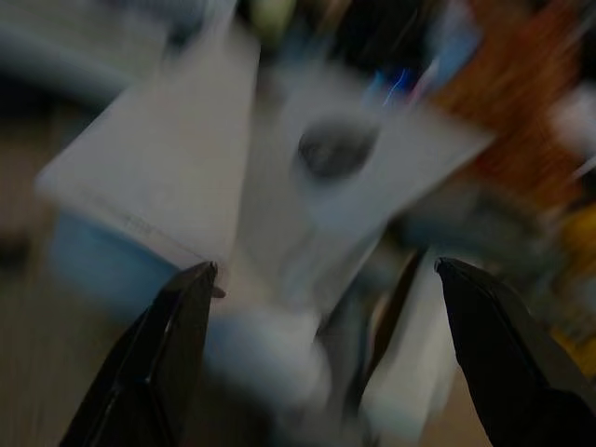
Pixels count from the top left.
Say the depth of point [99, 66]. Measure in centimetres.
21.2
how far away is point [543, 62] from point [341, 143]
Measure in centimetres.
14.9
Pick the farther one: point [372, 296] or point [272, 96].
point [272, 96]
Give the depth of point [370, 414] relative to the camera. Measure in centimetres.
15.3
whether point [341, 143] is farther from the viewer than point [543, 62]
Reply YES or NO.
NO
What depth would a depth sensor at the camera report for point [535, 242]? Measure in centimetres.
22.2
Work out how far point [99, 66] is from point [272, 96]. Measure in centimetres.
9.9
